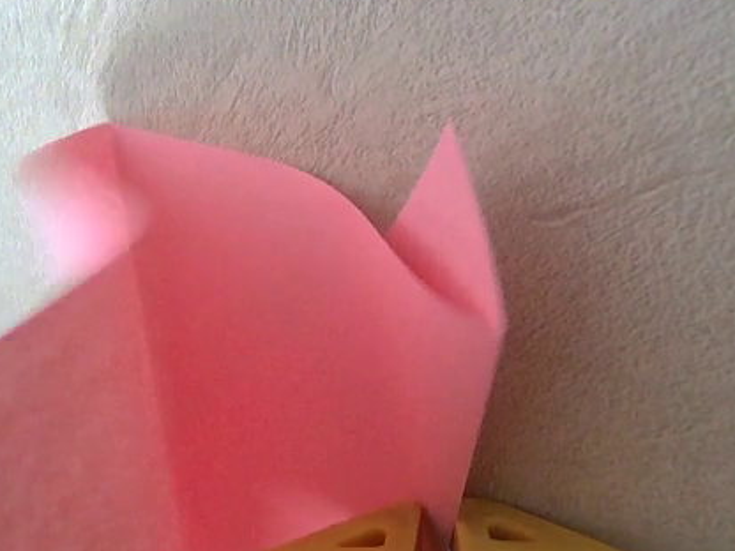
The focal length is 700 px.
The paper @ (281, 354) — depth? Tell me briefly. The depth of the paper @ (281, 354) is 3.9 in.
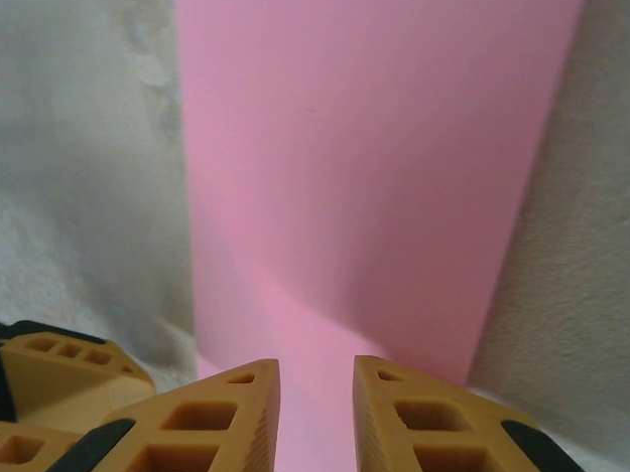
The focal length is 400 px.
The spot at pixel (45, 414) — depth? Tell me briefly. The depth of the spot at pixel (45, 414) is 6.5 in.
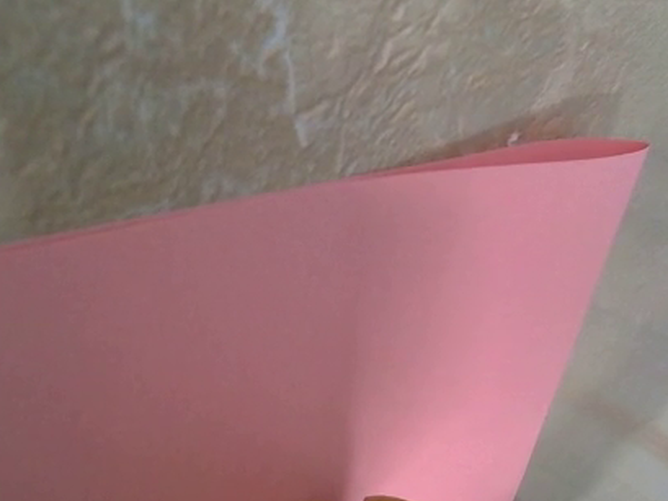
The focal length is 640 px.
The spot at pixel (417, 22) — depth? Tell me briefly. The depth of the spot at pixel (417, 22) is 2.6 in.
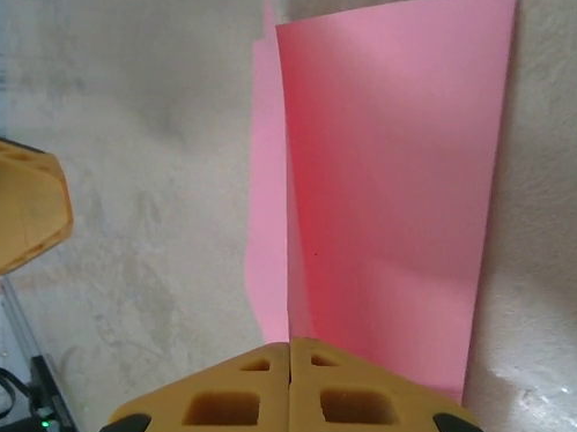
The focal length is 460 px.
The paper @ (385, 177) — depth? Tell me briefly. The depth of the paper @ (385, 177) is 5.1 in.
